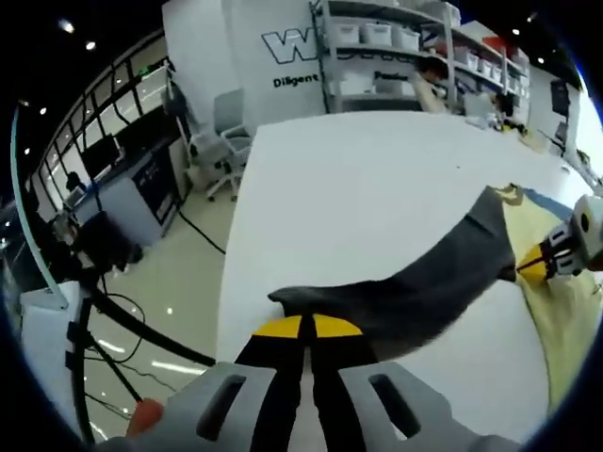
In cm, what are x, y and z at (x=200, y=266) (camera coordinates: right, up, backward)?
(-74.9, -28.4, -125.8)

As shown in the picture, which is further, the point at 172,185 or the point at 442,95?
the point at 172,185

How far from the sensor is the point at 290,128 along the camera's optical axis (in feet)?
2.164

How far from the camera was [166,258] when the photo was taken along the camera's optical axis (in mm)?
1348

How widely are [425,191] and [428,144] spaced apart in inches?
10.33

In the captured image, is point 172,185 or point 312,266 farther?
point 172,185

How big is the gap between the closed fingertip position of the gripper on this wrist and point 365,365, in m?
0.070

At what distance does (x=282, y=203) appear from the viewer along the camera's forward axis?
32.0cm

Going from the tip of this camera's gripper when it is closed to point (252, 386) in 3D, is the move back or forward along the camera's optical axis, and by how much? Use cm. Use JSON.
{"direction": "back", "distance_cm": 7.7}

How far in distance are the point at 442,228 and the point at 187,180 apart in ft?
7.817

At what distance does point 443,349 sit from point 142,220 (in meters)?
1.974

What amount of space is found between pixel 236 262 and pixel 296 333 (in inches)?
6.97

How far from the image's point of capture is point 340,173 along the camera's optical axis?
14.51 inches

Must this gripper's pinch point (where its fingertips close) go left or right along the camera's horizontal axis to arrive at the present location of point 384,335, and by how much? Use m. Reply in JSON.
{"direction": "right", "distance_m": 0.071}

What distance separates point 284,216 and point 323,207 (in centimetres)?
6.0

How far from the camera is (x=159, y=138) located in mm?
1536

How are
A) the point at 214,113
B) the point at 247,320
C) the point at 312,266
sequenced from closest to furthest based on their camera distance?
the point at 247,320 < the point at 312,266 < the point at 214,113

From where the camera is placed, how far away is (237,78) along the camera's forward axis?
1598 mm

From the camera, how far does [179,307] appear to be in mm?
1020

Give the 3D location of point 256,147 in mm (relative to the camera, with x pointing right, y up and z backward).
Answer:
(-148, 235, -556)

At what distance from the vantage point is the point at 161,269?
1.264 m

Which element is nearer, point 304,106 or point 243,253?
point 243,253

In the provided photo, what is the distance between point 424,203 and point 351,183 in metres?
0.130

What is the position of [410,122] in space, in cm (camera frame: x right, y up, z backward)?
(39.3, 38.9, -61.1)

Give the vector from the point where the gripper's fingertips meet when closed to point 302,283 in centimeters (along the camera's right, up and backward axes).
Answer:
(-0.1, -1.2, -8.6)

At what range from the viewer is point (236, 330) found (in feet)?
0.578

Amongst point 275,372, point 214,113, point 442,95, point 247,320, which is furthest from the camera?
point 214,113
